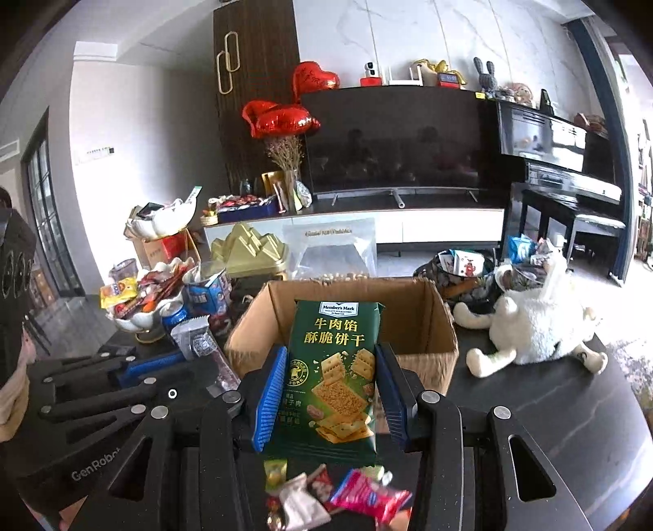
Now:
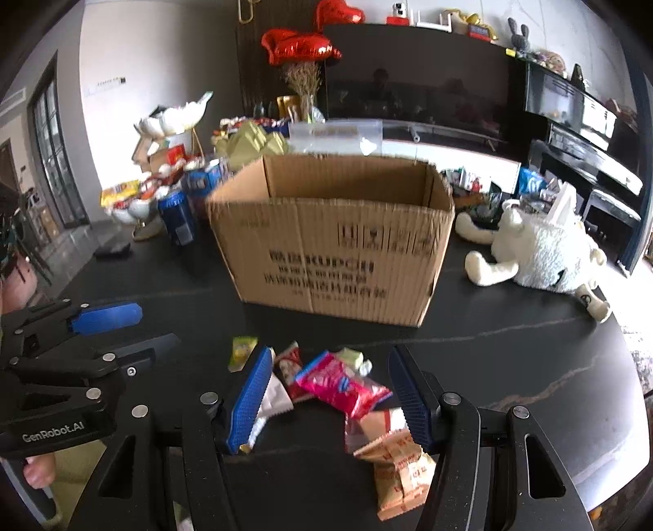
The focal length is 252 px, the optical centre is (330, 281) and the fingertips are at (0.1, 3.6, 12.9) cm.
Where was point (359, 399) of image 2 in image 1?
[386, 508]
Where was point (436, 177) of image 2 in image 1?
[436, 298]
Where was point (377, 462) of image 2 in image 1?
out of view
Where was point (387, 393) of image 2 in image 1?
[407, 496]
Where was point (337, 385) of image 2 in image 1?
[366, 501]
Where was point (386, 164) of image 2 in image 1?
[387, 286]
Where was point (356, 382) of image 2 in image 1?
[381, 494]
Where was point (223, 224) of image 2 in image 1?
[243, 369]
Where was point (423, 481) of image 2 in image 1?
out of view
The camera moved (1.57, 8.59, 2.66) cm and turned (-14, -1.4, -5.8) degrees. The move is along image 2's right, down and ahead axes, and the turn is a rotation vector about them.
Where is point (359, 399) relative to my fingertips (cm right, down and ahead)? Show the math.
In image 1: (386, 508)
Lens distortion: too large to triangulate
Depth ≈ 19.2 cm
Right of the camera ≈ 2.4 cm
Down from the camera ≈ 9.8 cm
From the fingertips = (right, down, depth) - fingertips = (2.4, 9.8, 19.2) - (0.1, 3.6, 12.9) = (2.3, 6.2, 6.3) cm
Would the fingertips close on that exact spot? no
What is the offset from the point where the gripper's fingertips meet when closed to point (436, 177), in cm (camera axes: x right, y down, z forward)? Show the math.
In image 1: (436, 298)
Lens distortion: too large to triangulate
Depth ≈ 24.9 cm
Right of the camera ≈ 12.0 cm
Down from the camera ≈ -11.6 cm
From the fingertips = (right, down, depth) - fingertips = (12.0, -11.6, 24.9) - (0.1, 3.6, 12.9) = (11.9, -15.2, 12.0) cm
Would the fingertips close on that exact spot? no
